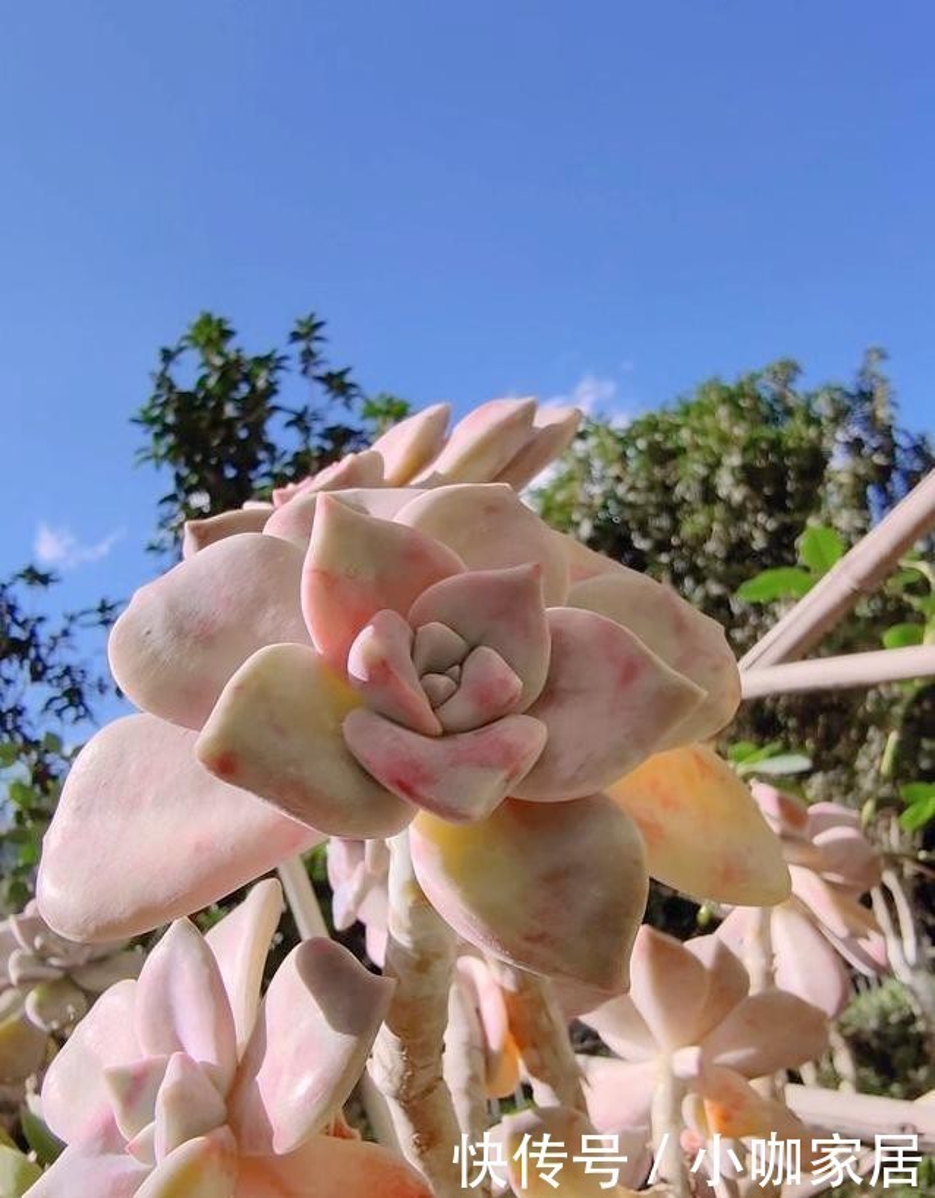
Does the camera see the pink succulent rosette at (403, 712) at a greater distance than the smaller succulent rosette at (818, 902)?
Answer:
No.
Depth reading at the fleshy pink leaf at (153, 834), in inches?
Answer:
9.0 inches.
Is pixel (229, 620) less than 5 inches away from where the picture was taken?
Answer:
No.
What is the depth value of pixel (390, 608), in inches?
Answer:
9.2 inches.
